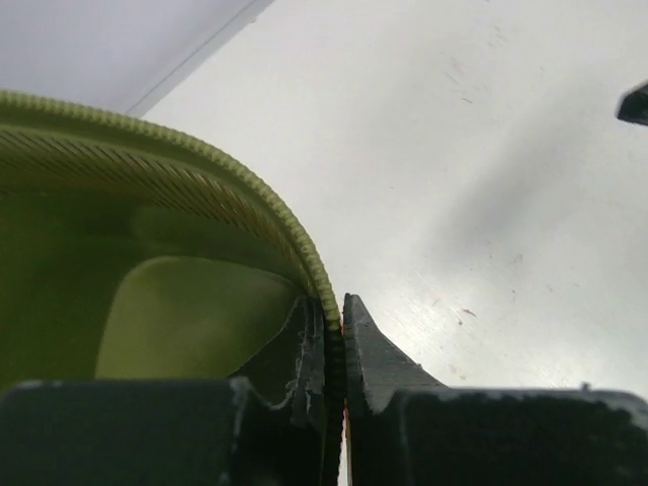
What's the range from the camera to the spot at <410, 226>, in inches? 20.7 in
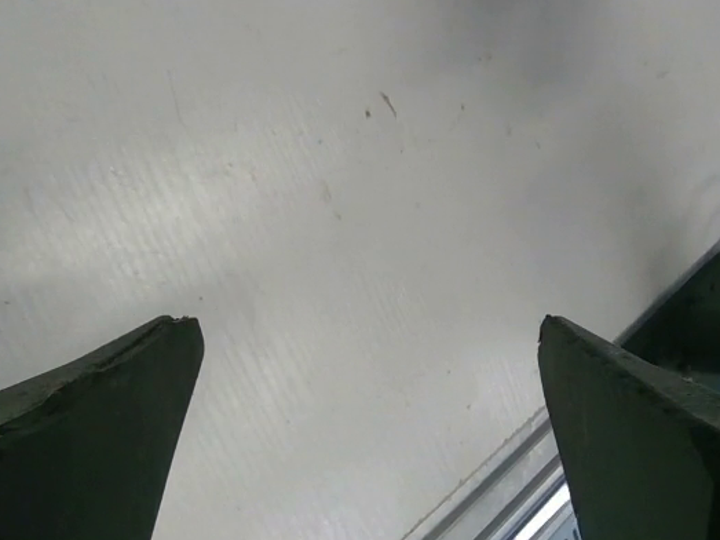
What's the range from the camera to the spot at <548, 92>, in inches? 16.4 in
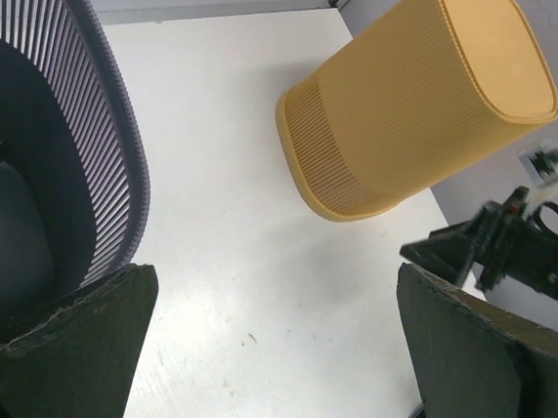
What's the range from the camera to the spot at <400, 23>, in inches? 20.6 in
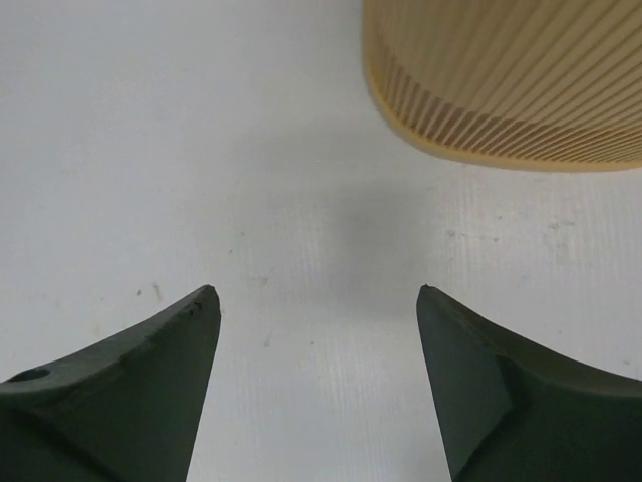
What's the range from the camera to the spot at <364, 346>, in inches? 13.0 in
